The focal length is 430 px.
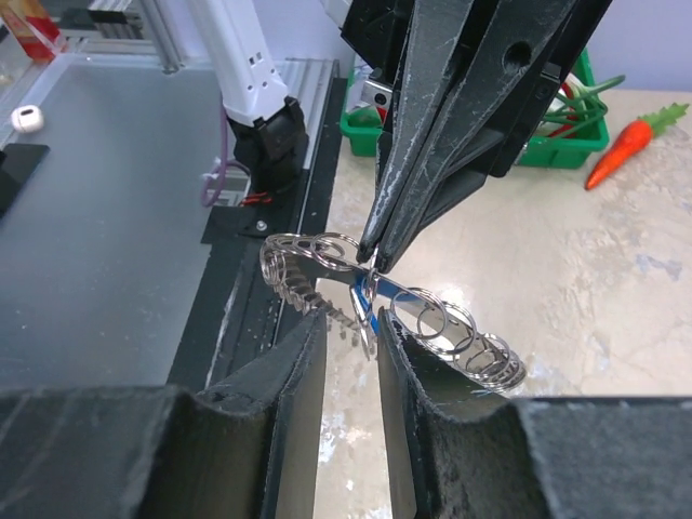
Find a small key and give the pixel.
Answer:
(360, 311)

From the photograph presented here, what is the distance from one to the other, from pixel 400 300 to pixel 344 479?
1.125 ft

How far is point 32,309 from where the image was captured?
0.540m

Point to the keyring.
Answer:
(465, 337)

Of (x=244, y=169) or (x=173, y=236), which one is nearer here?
(x=173, y=236)

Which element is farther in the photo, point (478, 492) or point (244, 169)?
point (244, 169)

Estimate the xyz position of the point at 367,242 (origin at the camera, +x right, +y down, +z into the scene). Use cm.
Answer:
(0.4, -0.8, 14.5)

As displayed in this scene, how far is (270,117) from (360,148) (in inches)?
6.99

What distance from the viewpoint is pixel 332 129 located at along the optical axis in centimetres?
69.2

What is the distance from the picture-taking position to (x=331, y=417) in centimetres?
46.7

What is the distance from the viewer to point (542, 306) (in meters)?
0.521

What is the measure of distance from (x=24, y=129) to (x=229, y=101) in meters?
0.466

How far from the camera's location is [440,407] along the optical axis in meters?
0.067

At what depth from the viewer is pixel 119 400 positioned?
0.110 ft

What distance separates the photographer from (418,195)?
0.140m

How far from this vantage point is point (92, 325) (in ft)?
1.723

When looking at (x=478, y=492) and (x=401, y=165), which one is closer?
(x=478, y=492)

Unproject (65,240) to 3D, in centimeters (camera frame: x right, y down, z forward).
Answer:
(-40.8, -3.6, 59.3)

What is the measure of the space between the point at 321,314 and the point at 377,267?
0.084 feet
